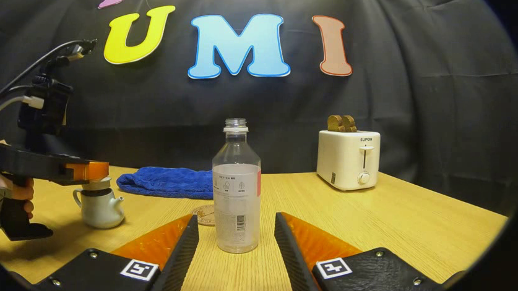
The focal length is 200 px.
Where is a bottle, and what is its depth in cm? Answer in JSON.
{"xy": [235, 162], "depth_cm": 21.0}
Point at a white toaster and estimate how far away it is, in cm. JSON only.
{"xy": [348, 154], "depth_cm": 40.9}
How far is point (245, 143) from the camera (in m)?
0.226
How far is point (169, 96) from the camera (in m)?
0.689
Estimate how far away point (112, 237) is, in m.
0.224
